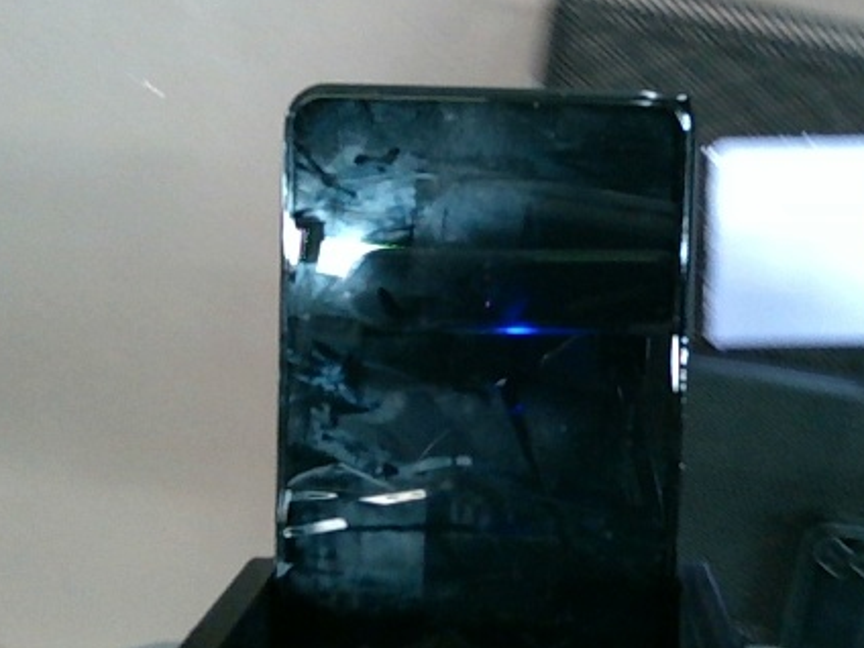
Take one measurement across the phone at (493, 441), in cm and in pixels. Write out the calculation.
Actual size ≈ 7.1 cm
Edge pixels: (279, 436), (678, 446)
Size in pixels = √((678 - 279)² + (446 - 436)²) = 399 px
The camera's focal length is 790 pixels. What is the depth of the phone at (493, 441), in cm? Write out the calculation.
Distance from the camera = focal length · actual size / size in pixels = 790 · 7.1 / 399 = 14.1 cm
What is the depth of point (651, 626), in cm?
14.0
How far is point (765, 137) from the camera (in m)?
0.399
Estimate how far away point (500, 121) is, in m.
0.135
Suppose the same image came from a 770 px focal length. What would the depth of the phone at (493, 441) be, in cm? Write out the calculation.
Distance from the camera = focal length · actual size / size in pixels = 770 · 7.1 / 399 = 13.7 cm
